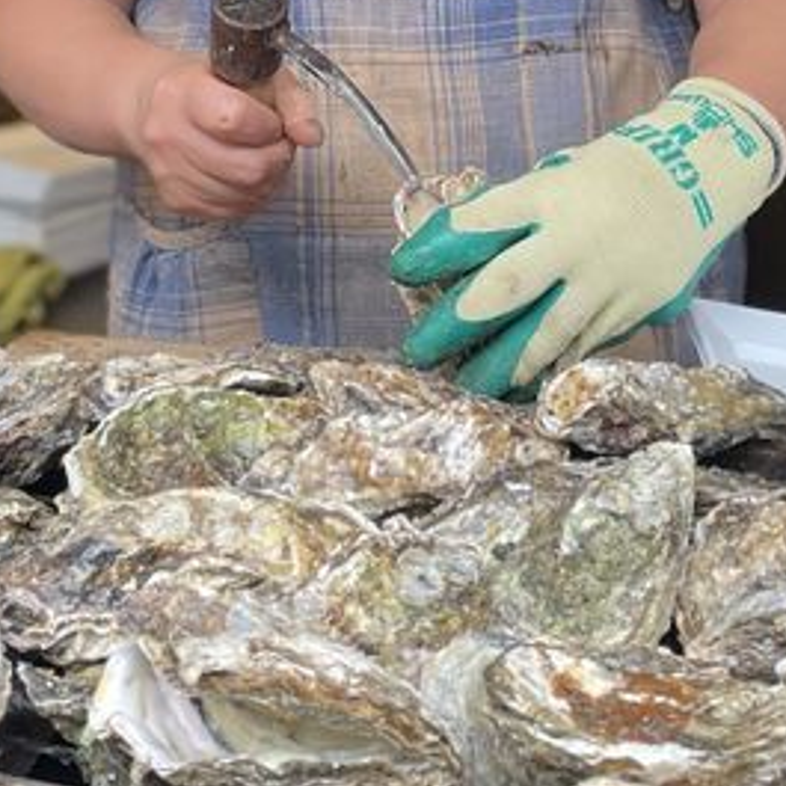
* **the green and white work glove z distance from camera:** 114.7 cm
